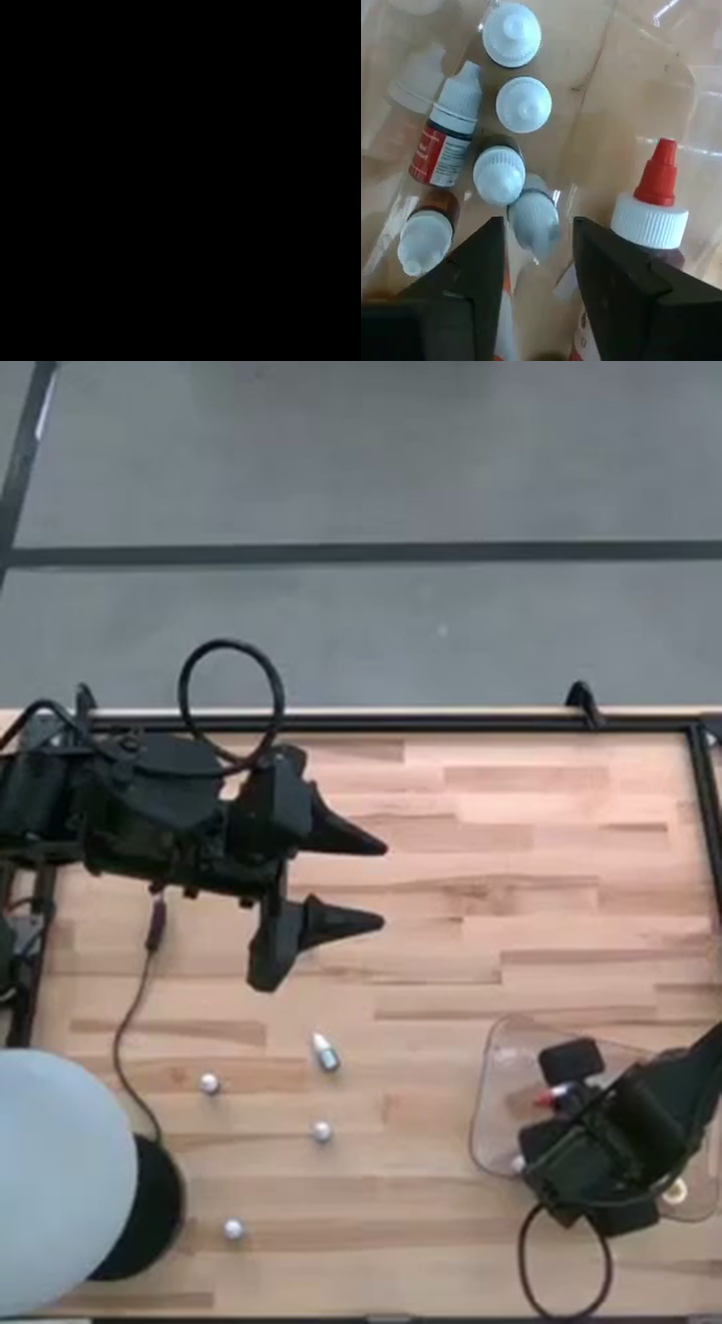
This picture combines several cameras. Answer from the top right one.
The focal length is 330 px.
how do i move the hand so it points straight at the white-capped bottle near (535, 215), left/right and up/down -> Getting the TCP in line with the white-capped bottle near (535, 215) takes 0.4 cm left and 0.6 cm up.
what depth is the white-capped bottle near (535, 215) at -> The camera's distance to the white-capped bottle near (535, 215) comes out to 10.9 cm.
